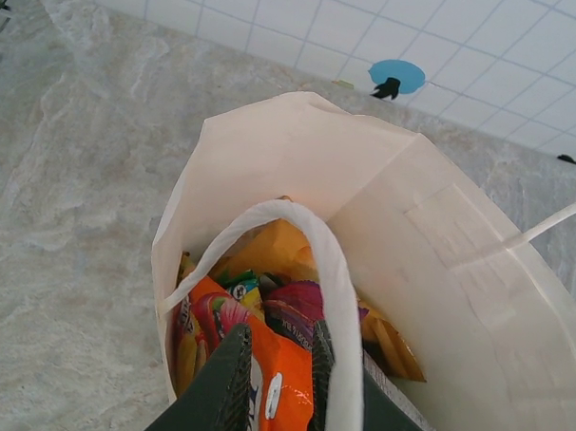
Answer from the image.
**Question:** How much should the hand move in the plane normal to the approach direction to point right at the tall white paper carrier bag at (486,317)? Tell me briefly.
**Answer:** It's 109 mm right and 67 mm down.

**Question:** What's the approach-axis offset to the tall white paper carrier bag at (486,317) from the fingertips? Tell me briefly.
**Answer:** 79 mm from the fingertips.

